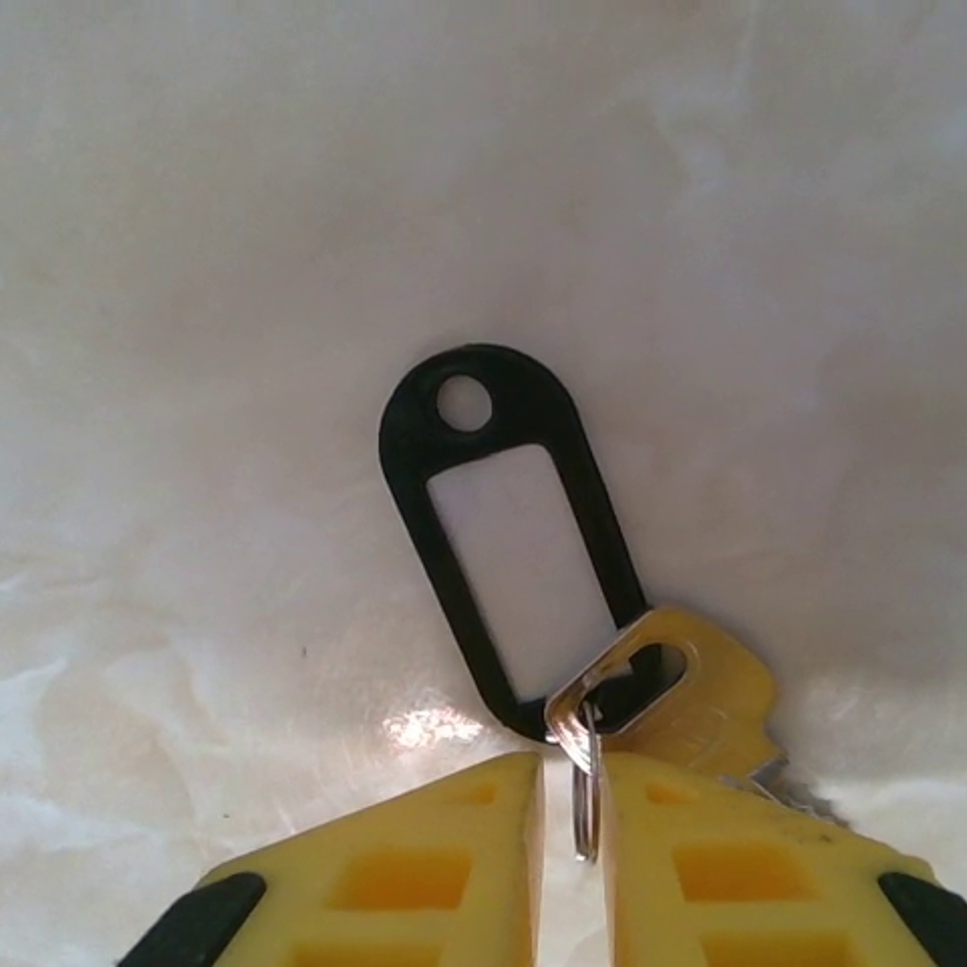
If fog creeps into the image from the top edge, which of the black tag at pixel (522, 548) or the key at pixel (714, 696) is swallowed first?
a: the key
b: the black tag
b
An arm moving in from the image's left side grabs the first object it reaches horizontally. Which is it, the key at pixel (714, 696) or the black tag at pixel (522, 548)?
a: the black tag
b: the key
a
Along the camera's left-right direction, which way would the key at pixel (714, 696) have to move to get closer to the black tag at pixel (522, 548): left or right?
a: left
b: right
a
